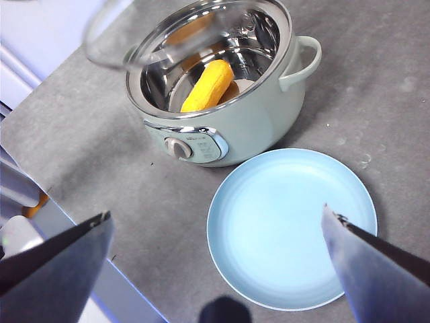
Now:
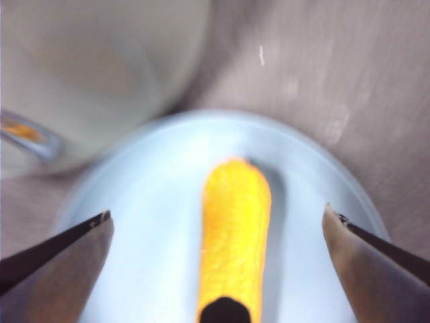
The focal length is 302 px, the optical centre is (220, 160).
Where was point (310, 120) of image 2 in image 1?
[349, 158]
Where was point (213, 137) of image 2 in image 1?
[296, 160]
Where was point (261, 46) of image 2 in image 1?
[328, 119]
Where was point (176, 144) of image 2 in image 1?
[276, 161]
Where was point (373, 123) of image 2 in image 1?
[384, 164]
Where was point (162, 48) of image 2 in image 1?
[278, 117]
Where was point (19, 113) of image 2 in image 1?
[223, 135]
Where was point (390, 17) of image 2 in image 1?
[404, 110]
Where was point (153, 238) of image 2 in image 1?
[258, 204]
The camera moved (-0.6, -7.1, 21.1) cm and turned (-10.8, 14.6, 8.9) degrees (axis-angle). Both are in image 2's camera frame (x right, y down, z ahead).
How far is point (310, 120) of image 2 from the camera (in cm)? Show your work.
In image 1: (349, 158)
Lens distortion: small
Corrected for the turn = (349, 158) rotated by (10.8, -14.6, -8.9) degrees = (261, 89)
Disparity in x = 261 - 310 = -49 px
Pixels from centre = 261 - 220 = 41 px
Depth = (focal length * move right - pixels from centre * move ahead) / disparity = (302 * (-0.6) - 41 * 21.1) / (-49) = (-181.2 - 865.1) / (-49) = -1046.3 / (-49) = 21.4 cm
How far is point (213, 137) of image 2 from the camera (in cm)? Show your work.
In image 1: (296, 160)
Lens distortion: small
Corrected for the turn = (296, 160) rotated by (10.8, -14.6, -8.9) degrees = (213, 97)
Disparity in y = 97 - 137 = -40 px
Pixels from centre = 97 - 160 = -63 px
Depth = (focal length * move down - pixels from centre * move ahead) / disparity = (302 * (-7.1) - (-63) * 21.1) / (-40) = (-2144.2 - (-1329.3)) / (-40) = -814.9 / (-40) = 20.4 cm
